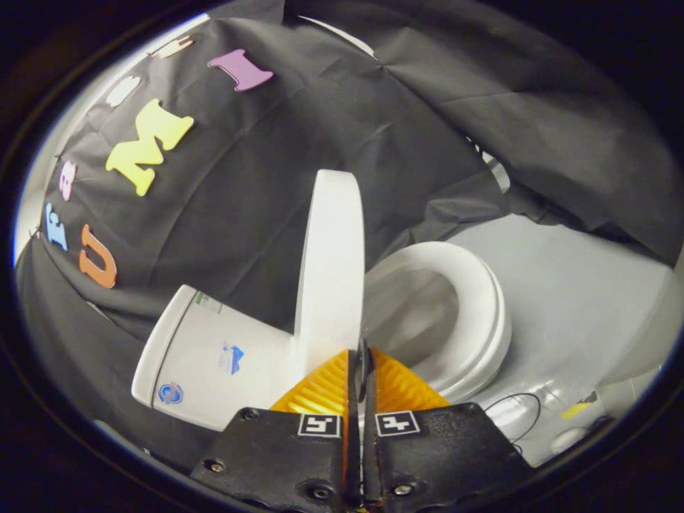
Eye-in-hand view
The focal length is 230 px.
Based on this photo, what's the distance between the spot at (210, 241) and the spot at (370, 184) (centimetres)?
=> around 66.5 centimetres
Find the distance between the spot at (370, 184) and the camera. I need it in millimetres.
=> around 803 millimetres
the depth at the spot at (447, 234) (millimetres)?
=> around 874 millimetres
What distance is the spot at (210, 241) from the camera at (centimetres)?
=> around 80.2 centimetres
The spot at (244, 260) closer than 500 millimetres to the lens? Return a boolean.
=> false
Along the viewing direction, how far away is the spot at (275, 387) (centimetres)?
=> around 35.0 centimetres
